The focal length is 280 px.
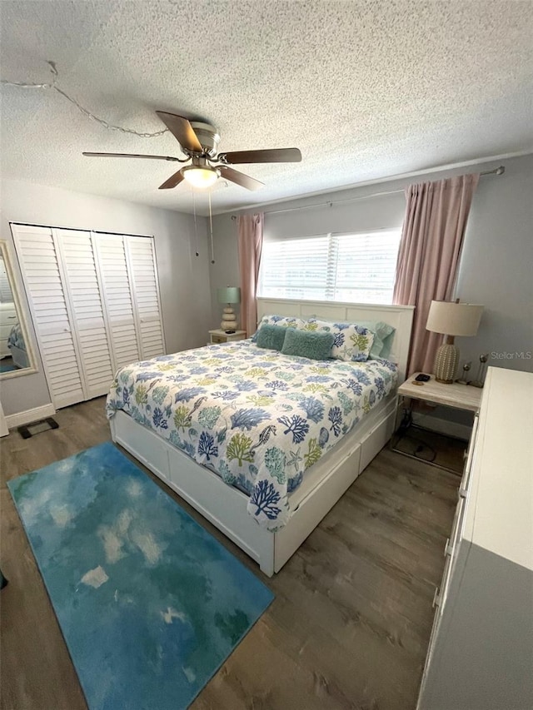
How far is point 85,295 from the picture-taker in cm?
333

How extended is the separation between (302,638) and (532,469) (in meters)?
1.19

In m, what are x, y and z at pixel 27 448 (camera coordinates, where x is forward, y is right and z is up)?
(2.61, -2.26, -0.88)

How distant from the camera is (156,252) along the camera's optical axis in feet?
12.9

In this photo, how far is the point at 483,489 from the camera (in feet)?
2.82

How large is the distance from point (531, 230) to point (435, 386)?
1384 millimetres

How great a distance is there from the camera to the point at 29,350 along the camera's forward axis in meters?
3.00

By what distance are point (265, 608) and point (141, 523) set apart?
945 mm

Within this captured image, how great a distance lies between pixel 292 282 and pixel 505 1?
280 centimetres

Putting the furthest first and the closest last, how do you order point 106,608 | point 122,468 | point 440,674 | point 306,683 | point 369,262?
point 369,262 > point 122,468 > point 106,608 > point 306,683 > point 440,674

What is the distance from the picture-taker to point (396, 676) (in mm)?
1118

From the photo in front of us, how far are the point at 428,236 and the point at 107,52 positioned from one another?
100 inches

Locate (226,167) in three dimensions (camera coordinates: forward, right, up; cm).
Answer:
(184, -26, 124)

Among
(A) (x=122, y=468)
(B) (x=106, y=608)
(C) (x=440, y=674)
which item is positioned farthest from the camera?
(A) (x=122, y=468)

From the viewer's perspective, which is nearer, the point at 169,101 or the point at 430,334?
the point at 169,101

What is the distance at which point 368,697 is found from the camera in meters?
1.06

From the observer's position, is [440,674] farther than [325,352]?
No

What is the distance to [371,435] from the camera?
228 cm

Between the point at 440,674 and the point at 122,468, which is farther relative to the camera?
the point at 122,468

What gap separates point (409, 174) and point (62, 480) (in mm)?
3974

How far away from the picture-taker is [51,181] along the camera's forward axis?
2762 mm

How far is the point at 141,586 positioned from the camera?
1.45 meters

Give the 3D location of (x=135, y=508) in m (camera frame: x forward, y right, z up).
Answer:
(1.93, -0.91, -1.07)
